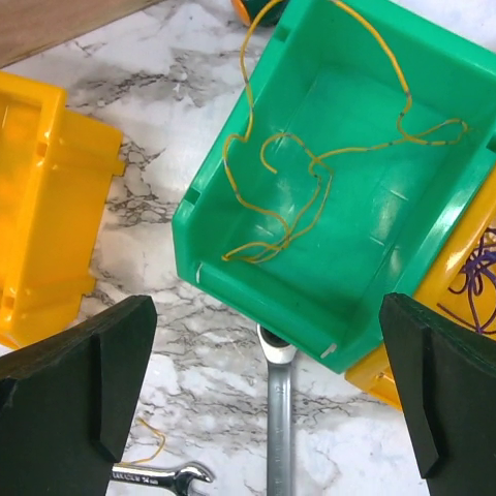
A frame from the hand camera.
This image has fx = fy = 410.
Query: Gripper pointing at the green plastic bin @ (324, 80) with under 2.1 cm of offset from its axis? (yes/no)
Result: No
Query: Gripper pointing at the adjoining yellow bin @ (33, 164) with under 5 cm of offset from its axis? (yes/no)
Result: No
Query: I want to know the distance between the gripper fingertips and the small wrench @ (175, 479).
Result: The gap is 22.3 cm.
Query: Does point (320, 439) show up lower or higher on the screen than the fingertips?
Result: Point (320, 439) is lower in the image.
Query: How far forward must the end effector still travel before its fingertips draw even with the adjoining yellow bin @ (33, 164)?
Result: 9.7 cm or so.
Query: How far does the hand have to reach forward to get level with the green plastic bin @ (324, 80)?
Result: Approximately 17.2 cm.
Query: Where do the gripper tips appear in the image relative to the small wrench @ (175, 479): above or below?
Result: In the image, the gripper tips are above the small wrench @ (175, 479).
